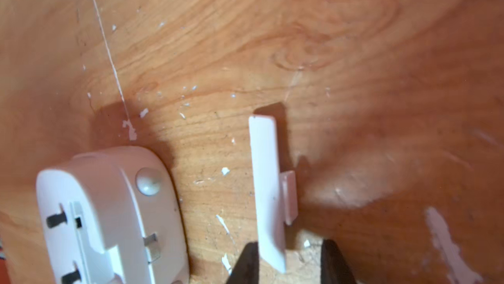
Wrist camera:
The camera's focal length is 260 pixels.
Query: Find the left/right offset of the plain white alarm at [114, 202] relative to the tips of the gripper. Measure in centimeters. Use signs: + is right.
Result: -8.6
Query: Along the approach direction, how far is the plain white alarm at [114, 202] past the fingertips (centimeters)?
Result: 3.1
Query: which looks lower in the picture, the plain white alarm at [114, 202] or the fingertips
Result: the fingertips
